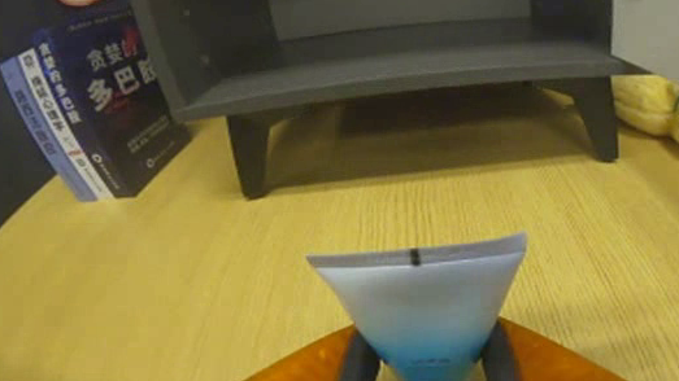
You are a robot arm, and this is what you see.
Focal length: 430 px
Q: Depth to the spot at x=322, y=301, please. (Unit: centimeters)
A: 23.1
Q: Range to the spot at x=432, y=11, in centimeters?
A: 42.4
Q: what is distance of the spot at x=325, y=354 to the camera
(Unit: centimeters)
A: 12.7
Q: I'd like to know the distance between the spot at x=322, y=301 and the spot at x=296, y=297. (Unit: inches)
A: 0.7
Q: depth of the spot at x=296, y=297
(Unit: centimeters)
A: 23.8
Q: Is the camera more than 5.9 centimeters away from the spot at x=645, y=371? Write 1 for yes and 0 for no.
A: 1
